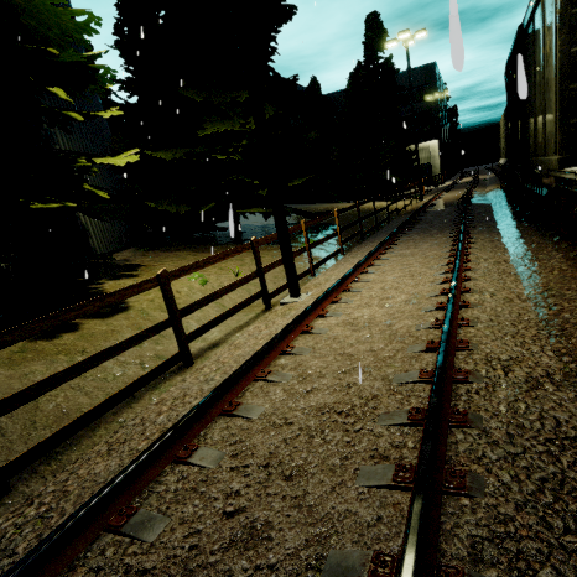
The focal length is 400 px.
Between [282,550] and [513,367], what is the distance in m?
2.73

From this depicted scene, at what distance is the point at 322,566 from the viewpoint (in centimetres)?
200

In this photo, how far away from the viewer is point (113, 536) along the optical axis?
8.32ft

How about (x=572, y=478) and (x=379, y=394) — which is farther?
(x=379, y=394)

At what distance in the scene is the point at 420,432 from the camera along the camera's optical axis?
2.90 metres

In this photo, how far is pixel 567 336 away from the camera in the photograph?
13.4 feet

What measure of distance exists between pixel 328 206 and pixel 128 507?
27.4 meters

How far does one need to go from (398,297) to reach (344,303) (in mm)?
888

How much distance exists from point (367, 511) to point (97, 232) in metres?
12.7

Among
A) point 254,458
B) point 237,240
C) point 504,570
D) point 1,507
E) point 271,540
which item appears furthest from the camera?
point 237,240

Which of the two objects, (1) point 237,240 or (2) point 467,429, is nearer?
(2) point 467,429

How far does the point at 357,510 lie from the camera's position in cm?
231

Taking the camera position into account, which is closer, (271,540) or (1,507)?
(271,540)

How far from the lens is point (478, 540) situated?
6.30 ft

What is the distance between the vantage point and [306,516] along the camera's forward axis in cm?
236

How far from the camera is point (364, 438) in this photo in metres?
2.99

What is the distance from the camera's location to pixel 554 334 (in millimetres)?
4197

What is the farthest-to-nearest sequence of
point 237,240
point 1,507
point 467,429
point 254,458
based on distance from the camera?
point 237,240 → point 1,507 → point 254,458 → point 467,429

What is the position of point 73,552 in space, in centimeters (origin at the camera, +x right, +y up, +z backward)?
(-132, -164, -240)

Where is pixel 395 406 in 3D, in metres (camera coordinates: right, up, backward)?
(0.93, -1.03, -3.33)

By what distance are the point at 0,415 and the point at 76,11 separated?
20.9ft

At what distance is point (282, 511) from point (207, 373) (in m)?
2.87

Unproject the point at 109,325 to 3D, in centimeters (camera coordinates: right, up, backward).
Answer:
(-294, -62, -668)
